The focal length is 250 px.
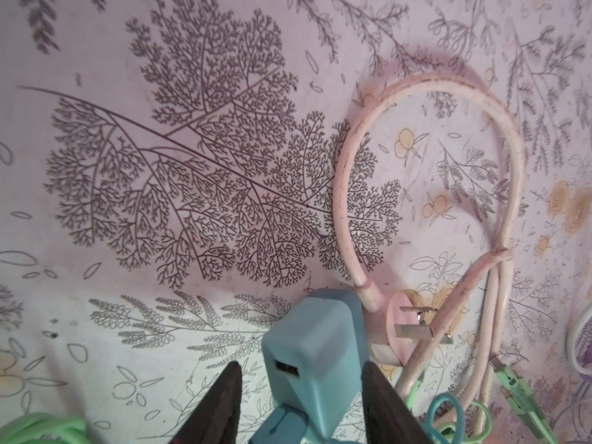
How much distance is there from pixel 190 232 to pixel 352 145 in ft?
0.270

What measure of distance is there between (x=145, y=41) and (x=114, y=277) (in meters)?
0.081

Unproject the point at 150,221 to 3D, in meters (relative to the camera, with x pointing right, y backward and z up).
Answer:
(-0.057, -0.100, 0.000)

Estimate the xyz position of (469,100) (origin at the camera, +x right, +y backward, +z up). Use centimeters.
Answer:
(10.5, -15.0, 6.9)

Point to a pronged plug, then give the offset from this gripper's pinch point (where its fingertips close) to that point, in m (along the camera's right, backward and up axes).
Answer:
(400,323), offset (0.063, -0.058, -0.005)

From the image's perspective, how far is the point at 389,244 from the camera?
0.484 feet

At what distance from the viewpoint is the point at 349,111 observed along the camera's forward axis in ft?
0.403

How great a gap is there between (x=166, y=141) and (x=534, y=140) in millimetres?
243

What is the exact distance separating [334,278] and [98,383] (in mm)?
113

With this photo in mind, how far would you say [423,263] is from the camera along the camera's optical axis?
16.1 centimetres

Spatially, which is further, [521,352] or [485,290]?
[521,352]

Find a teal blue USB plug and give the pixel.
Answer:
[315, 337]

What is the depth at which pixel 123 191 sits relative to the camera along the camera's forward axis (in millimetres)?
95

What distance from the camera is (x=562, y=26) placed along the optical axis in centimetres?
17.0

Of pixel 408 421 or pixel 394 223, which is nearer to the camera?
pixel 408 421

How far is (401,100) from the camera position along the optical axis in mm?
133

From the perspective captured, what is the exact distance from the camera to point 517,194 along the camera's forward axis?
0.549 ft

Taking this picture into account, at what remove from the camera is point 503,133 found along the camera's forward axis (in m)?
0.153

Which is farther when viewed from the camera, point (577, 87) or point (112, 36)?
point (577, 87)
